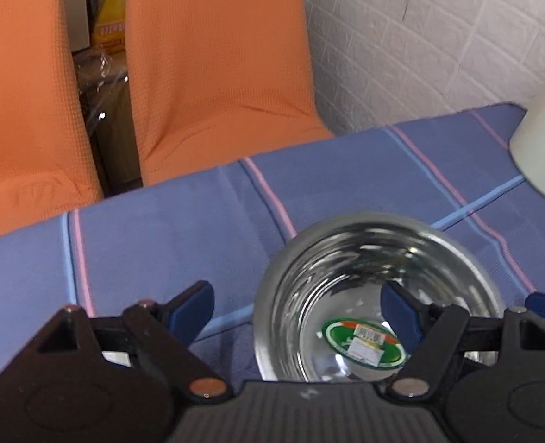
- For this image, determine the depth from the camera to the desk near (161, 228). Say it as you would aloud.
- Two hundred thirty-one millimetres.
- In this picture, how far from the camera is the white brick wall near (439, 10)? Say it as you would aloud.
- Four hundred seventy-two millimetres.
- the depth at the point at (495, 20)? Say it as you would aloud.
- Three hundred eighty-four millimetres.
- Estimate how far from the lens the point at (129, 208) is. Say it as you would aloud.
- Two hundred thirty-eight millimetres.
